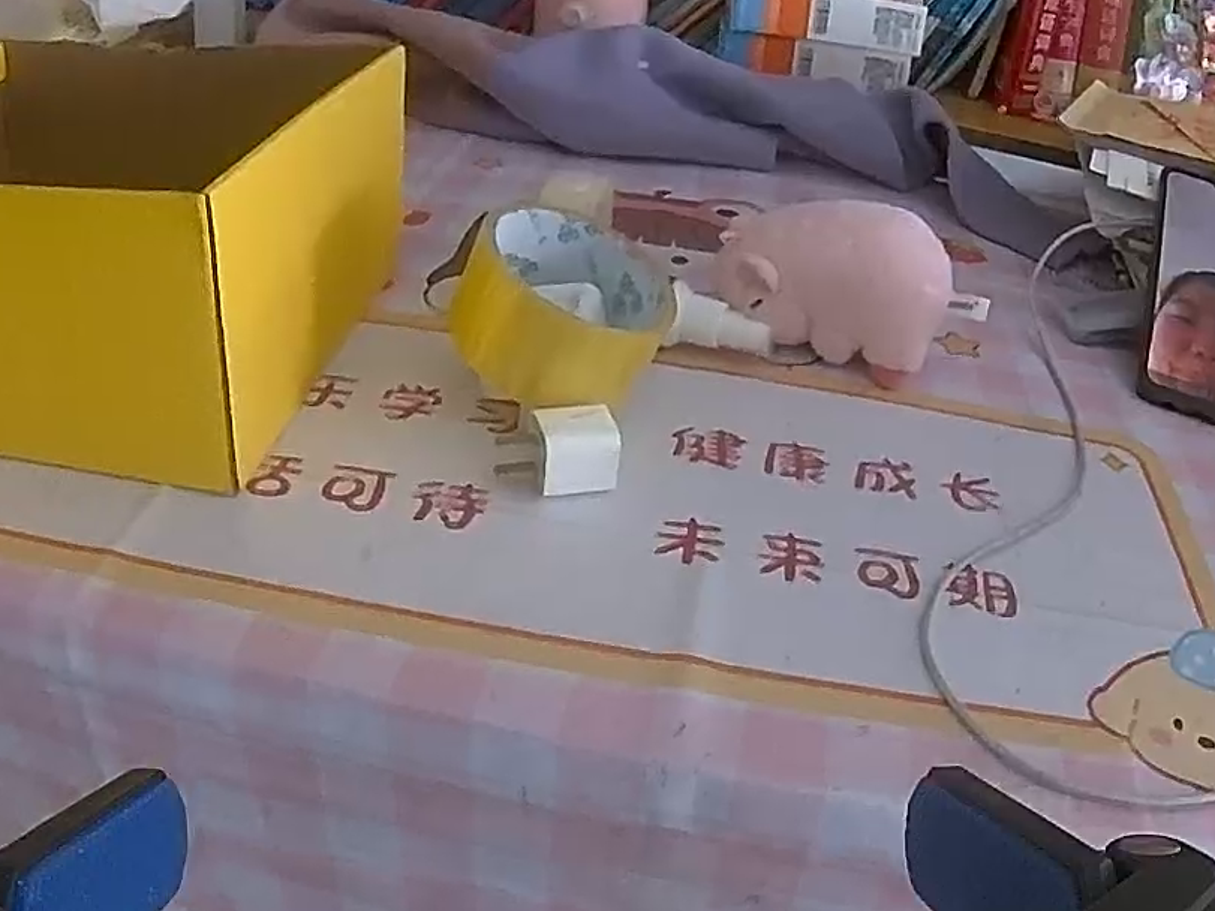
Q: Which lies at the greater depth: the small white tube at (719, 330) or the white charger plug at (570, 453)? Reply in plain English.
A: Between the small white tube at (719, 330) and the white charger plug at (570, 453), the more distant from the lens is the small white tube.
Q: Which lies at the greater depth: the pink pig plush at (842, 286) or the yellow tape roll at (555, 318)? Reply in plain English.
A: Between the pink pig plush at (842, 286) and the yellow tape roll at (555, 318), the more distant from the lens is the pink pig plush.
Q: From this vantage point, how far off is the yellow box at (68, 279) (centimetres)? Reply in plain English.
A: From where the picture was taken, the yellow box at (68, 279) is about 35.3 centimetres away.
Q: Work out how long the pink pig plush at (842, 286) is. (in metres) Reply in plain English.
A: In the real world, the longest dimension of the pink pig plush at (842, 286) is about 0.111 metres.
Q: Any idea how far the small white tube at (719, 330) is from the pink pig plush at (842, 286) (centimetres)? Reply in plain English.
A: The Euclidean distance from the small white tube at (719, 330) to the pink pig plush at (842, 286) measures 5.9 centimetres.
